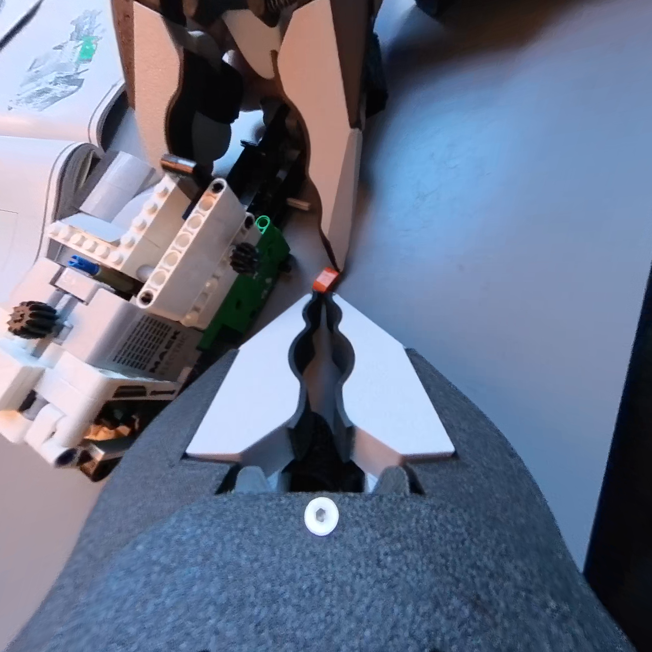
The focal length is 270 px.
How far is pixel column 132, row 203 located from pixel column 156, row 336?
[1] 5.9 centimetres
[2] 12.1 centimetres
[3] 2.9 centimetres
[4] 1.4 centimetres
1
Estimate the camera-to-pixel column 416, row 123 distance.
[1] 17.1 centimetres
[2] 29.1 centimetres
1
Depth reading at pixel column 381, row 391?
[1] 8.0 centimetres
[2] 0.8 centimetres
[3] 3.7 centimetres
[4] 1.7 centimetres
1
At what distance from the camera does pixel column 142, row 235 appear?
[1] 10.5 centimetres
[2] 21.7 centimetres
1
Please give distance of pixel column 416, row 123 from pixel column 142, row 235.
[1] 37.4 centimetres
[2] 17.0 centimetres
2
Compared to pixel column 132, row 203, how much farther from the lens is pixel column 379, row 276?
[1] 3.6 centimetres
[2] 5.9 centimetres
1
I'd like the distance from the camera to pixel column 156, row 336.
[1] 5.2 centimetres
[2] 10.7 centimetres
2
